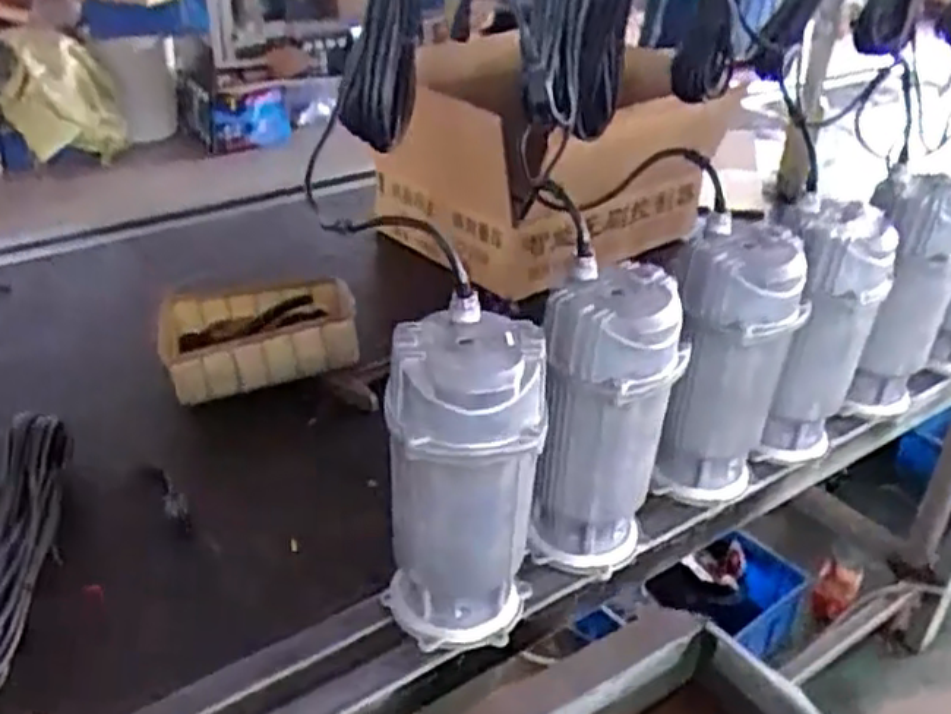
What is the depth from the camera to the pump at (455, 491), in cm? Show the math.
Edges: (466, 296), (470, 644)
Real size across the view ≈ 30.2 cm
Size in the image = sqrt((470 - 466)^2 + (644 - 296)^2) = 348 px
Focal length ≈ 930 px
Distance = focal length * real size / size in the image = 930 * 30.2 / 348 = 80.7 cm
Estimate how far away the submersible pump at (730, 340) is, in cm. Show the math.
Edges: (750, 222), (717, 502)
Real size across the view ≈ 30.0 cm
Size in the image = sqrt((750 - 717)^2 + (502 - 222)^2) = 282 px
Distance = focal length * real size / size in the image = 930 * 30.0 / 282 = 98.9 cm
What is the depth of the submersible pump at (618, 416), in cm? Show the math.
Edges: (622, 261), (600, 570)
Real size across the view ≈ 30.0 cm
Size in the image = sqrt((622 - 600)^2 + (570 - 261)^2) = 310 px
Distance = focal length * real size / size in the image = 930 * 30.0 / 310 = 90.0 cm
